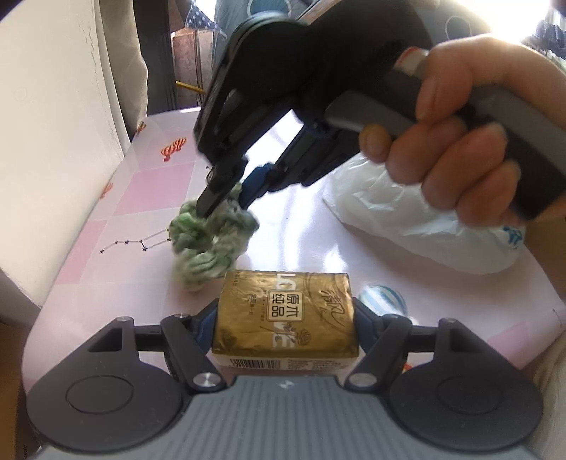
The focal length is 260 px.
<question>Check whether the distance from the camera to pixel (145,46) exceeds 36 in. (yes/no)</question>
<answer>no</answer>
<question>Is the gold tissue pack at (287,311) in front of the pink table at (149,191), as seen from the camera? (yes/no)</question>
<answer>yes</answer>
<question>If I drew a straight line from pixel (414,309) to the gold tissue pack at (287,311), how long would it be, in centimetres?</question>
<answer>approx. 12.9 cm</answer>
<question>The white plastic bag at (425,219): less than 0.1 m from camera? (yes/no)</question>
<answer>no</answer>
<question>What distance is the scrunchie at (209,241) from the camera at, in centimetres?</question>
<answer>approx. 19.3 cm</answer>
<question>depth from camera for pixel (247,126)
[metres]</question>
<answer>approx. 0.123 m</answer>
